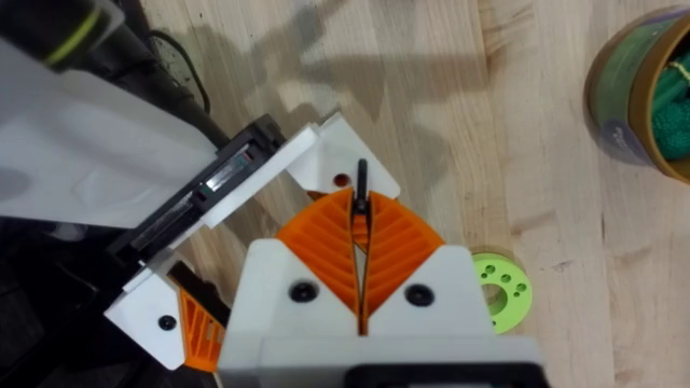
[request] Tell me the distance from the viewpoint to the spot at (634, 287).
[reply] 41.6 cm.
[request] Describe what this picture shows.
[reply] A gripper with orange and white fingers pinches a thin black object above a light wooden surface, with another similar gripper, a round ring with holes and an open container nearby.
[request] Would you say the spot at (467, 147) sits under 54 cm away from the camera?
[reply] Yep.
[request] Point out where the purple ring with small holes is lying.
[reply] The ring is lime green, not purple.
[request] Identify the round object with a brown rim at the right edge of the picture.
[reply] It is an open container with green material inside.
[request] Depth of the bucket at (647, 97) from the viewer?
[reply] 26.6 cm.
